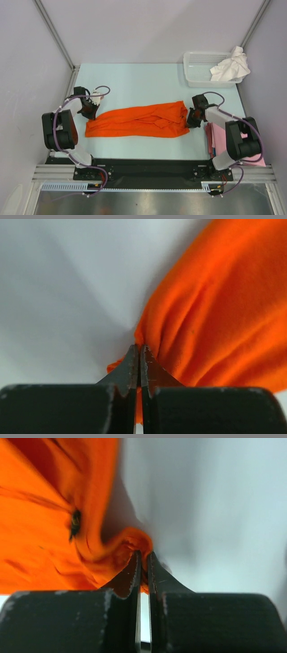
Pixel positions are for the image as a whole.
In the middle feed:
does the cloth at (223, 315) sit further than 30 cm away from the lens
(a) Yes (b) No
b
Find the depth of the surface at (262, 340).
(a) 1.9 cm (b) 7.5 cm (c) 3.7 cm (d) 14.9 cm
d
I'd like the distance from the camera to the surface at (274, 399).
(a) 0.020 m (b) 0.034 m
b
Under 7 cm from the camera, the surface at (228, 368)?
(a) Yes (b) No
b
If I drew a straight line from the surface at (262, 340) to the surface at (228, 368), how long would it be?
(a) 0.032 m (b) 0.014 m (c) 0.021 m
a
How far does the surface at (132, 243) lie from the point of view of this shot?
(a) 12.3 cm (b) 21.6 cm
a
